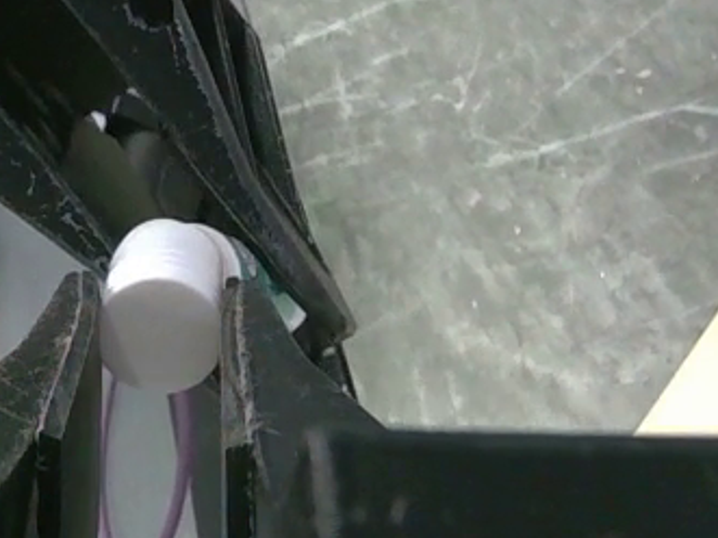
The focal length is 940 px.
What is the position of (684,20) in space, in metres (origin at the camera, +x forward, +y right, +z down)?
(0.501, 0.164, -0.128)

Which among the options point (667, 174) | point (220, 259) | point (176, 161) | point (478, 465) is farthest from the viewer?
point (667, 174)

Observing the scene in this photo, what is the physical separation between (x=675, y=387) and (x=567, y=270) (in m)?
0.079

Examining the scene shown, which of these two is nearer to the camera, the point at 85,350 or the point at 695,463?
the point at 695,463

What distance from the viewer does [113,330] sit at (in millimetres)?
118

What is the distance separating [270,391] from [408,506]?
0.062m

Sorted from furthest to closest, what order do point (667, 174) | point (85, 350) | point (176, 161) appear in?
1. point (667, 174)
2. point (176, 161)
3. point (85, 350)

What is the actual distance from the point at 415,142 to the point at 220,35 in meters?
0.381

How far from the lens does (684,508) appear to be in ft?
0.118

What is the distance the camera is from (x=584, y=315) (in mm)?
475

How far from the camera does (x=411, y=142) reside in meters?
0.573

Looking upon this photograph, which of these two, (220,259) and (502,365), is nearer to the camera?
(220,259)

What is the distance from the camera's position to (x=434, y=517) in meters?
0.034

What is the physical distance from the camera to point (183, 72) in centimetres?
16.4

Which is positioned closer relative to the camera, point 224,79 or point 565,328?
point 224,79

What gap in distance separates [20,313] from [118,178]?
0.600 meters

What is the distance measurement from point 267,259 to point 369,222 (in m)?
0.388

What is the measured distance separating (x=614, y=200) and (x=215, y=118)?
351 mm

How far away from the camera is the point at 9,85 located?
0.548 feet

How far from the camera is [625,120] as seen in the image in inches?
19.64

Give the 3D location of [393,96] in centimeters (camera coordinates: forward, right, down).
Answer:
(59.5, 2.0, -10.9)

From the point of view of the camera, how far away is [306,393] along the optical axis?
0.095 metres

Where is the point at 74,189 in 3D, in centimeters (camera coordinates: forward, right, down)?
(17.2, -5.4, -1.5)
